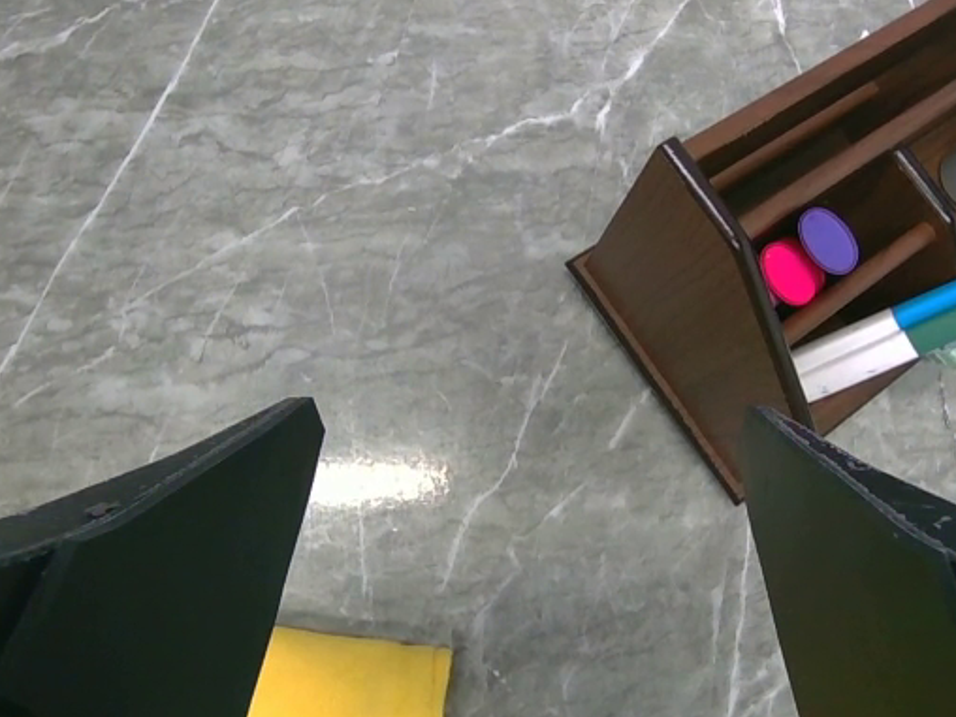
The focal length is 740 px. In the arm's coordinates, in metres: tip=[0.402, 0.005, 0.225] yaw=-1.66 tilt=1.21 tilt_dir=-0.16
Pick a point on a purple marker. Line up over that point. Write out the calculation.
Purple marker: pixel (825, 236)
Going straight down, the gripper lands at: (463, 508)
Error right in the picture ≈ 0.114 m
Error up in the picture ≈ 0.084 m
Picture right, in the arm's axes = (cos(yaw), sin(yaw)) = (cos(-1.66), sin(-1.66)) = (-0.089, -0.996)
Picture up, in the arm's axes = (-sin(yaw), cos(yaw)) = (0.996, -0.089)
Move = error right × picture right + error up × picture up = 0.114 × (-0.089, -0.996) + 0.084 × (0.996, -0.089) = (0.074, -0.121) m
Goal = tip + move = (0.402, 0.005) + (0.074, -0.121) = (0.476, -0.116) m
Distance to move = √(0.074² + (-0.121)²) = 0.142 m
Lined up already (within 0.02 m)? 0.142 ≥ 0.02, so no
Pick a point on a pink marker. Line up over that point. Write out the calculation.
Pink marker: pixel (787, 271)
Going straight down, the gripper lands at: (463, 508)
Error right in the picture ≈ 0.111 m
Error up in the picture ≈ 0.081 m
Picture right, in the arm's axes = (cos(yaw), sin(yaw)) = (cos(-1.66), sin(-1.66)) = (-0.089, -0.996)
Picture up, in the arm's axes = (-sin(yaw), cos(yaw)) = (0.996, -0.089)
Move = error right × picture right + error up × picture up = 0.111 × (-0.089, -0.996) + 0.081 × (0.996, -0.089) = (0.071, -0.118) m
Goal = tip + move = (0.402, 0.005) + (0.071, -0.118) = (0.473, -0.113) m
Distance to move = √(0.071² + (-0.118)²) = 0.138 m
Lined up already (within 0.02 m)? 0.138 ≥ 0.02, so no
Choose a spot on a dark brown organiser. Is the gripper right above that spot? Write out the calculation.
Dark brown organiser: pixel (691, 309)
Going straight down, the gripper lands at: (463, 508)
Error right in the picture ≈ 0.083 m
Error up in the picture ≈ 0.074 m
Picture right, in the arm's axes = (cos(yaw), sin(yaw)) = (cos(-1.66), sin(-1.66)) = (-0.089, -0.996)
Picture up, in the arm's axes = (-sin(yaw), cos(yaw)) = (0.996, -0.089)
Move = error right × picture right + error up × picture up = 0.083 × (-0.089, -0.996) + 0.074 × (0.996, -0.089) = (0.066, -0.089) m
Goal = tip + move = (0.402, 0.005) + (0.066, -0.089) = (0.468, -0.084) m
Distance to move = √(0.066² + (-0.089)²) = 0.111 m
Lined up (within 0.02 m)? 0.111 ≥ 0.02, so no
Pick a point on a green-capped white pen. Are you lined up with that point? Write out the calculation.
Green-capped white pen: pixel (887, 341)
Going straight down, the gripper lands at: (463, 508)
Error right in the picture ≈ 0.170 m
Error up in the picture ≈ 0.066 m
Picture right, in the arm's axes = (cos(yaw), sin(yaw)) = (cos(-1.66), sin(-1.66)) = (-0.089, -0.996)
Picture up, in the arm's axes = (-sin(yaw), cos(yaw)) = (0.996, -0.089)
Move = error right × picture right + error up × picture up = 0.170 × (-0.089, -0.996) + 0.066 × (0.996, -0.089) = (0.051, -0.175) m
Goal = tip + move = (0.402, 0.005) + (0.051, -0.175) = (0.453, -0.170) m
Distance to move = √(0.051² + (-0.175)²) = 0.182 m
Lined up (within 0.02 m)? 0.182 ≥ 0.02, so no
